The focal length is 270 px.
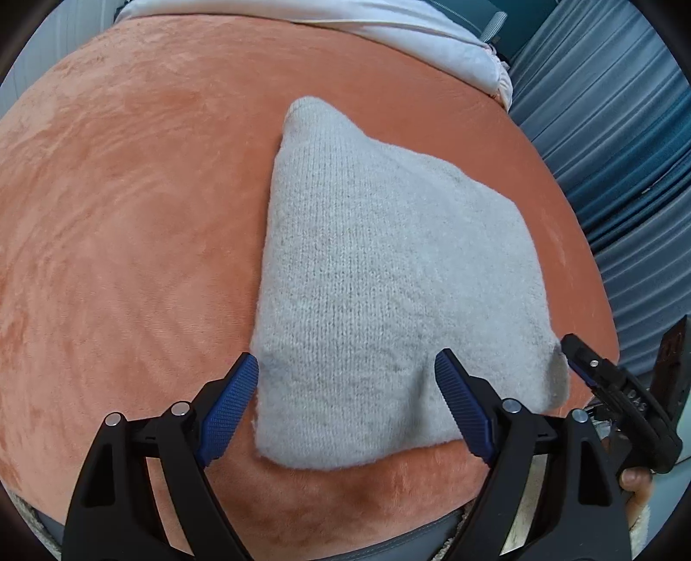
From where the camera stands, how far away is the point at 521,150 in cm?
69.1

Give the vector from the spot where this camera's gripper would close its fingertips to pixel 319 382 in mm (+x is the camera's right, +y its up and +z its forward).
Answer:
(-13, -15, -7)

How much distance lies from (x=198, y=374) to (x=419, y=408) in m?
0.133

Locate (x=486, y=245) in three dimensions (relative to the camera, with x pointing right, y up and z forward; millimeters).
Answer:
(135, 35, 231)

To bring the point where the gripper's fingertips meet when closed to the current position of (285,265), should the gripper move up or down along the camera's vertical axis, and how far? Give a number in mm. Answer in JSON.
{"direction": "up", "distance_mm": 43}

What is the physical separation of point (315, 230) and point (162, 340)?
0.118 metres

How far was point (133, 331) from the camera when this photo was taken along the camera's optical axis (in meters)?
0.127

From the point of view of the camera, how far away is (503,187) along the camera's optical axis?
422 millimetres

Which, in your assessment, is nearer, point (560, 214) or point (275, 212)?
point (275, 212)

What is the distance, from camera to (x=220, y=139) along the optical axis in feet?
0.693

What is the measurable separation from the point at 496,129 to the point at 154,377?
37.63 inches

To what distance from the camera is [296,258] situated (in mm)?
145

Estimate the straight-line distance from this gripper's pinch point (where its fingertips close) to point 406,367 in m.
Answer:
0.036

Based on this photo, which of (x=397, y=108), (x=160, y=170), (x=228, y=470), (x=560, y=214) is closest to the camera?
(x=228, y=470)

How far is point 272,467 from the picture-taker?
0.134 meters

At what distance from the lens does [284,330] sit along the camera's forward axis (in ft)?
0.423

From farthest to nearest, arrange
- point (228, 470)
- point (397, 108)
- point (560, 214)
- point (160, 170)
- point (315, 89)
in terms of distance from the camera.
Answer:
point (560, 214) > point (397, 108) > point (315, 89) > point (160, 170) > point (228, 470)

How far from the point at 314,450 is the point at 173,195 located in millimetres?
204

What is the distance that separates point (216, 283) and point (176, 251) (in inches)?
1.56

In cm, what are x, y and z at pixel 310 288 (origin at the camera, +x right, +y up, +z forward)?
(-1.9, -0.4, 13.8)

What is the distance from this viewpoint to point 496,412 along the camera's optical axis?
7.0cm

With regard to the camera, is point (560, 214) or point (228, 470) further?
point (560, 214)

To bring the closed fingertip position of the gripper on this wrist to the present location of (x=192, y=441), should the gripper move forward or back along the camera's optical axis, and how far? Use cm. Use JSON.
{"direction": "back", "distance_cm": 7.1}

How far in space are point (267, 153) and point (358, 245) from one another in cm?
14.9

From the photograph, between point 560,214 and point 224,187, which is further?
point 560,214

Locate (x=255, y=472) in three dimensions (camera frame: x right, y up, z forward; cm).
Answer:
(-5.7, -12.0, 12.8)

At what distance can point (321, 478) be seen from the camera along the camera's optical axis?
14.0 centimetres
